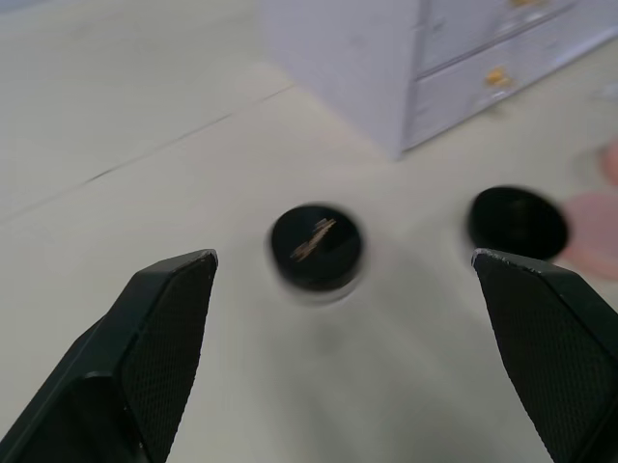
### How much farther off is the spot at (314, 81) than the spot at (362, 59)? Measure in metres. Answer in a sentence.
The difference in camera distance, the spot at (314, 81) minus the spot at (362, 59), is 0.073 metres.

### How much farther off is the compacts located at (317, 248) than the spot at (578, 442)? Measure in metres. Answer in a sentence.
The difference in camera distance, the compacts located at (317, 248) minus the spot at (578, 442), is 0.138 metres.

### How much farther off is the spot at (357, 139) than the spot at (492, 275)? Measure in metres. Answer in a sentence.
The difference in camera distance, the spot at (357, 139) minus the spot at (492, 275), is 0.200 metres.

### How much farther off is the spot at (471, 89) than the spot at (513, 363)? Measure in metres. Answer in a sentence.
The difference in camera distance, the spot at (471, 89) minus the spot at (513, 363), is 0.172 metres.

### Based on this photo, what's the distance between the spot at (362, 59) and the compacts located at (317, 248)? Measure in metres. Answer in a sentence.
The vector from the spot at (362, 59) to the compacts located at (317, 248) has a length of 0.135 metres.

